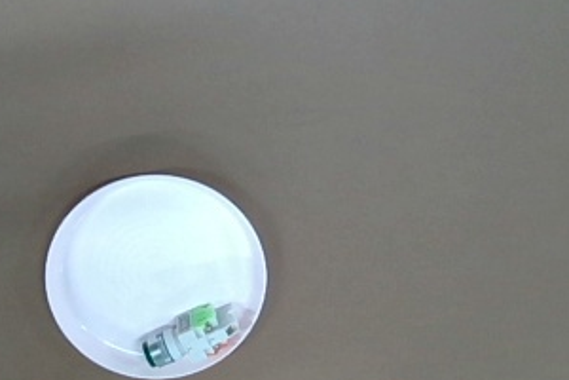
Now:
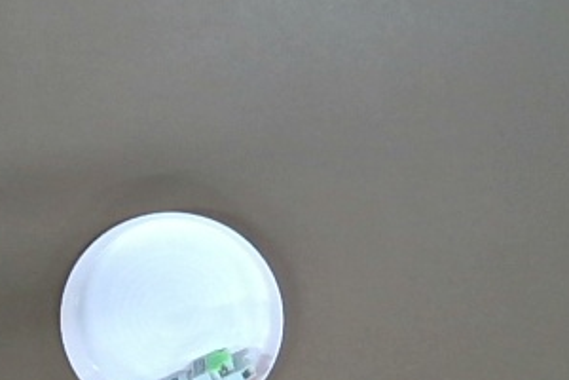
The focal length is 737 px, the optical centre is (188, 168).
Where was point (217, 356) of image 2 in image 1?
[201, 312]
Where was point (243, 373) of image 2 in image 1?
[227, 330]
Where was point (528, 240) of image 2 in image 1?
[509, 195]
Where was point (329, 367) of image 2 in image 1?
[311, 320]
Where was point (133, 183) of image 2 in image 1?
[115, 144]
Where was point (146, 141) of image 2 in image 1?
[128, 101]
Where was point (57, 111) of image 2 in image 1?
[35, 71]
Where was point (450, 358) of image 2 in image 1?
[429, 309]
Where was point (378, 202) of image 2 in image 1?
[362, 160]
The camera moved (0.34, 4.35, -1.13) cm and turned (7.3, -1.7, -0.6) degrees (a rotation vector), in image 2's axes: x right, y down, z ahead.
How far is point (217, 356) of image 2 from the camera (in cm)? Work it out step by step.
Same point in image 1: (201, 312)
Lens distortion: small
With the camera's turn undone = (201, 312) rotated by (-7.3, 1.7, 0.6) degrees = (222, 413)
Shift in y = 413 - 356 = 57 px
Pixels from centre = 413 - 168 = 245 px
Depth = (focal length * move down - pixels from centre * move ahead) / shift = (737 * 4.35 - 245 * (-1.13)) / 57 = (3205.95 - (-276.85)) / 57 = 3482.8 / 57 = 61.1 cm
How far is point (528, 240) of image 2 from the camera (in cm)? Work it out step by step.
Same point in image 1: (509, 195)
Lens distortion: small
With the camera's turn undone = (509, 195) rotated by (-7.3, 1.7, 0.6) degrees = (539, 295)
Shift in y = 295 - 240 = 55 px
Pixels from centre = 295 - 168 = 127 px
Depth = (focal length * move down - pixels from centre * move ahead) / shift = (737 * 4.35 - 127 * (-1.13)) / 55 = (3205.95 - (-143.51)) / 55 = 3349.46 / 55 = 60.9 cm
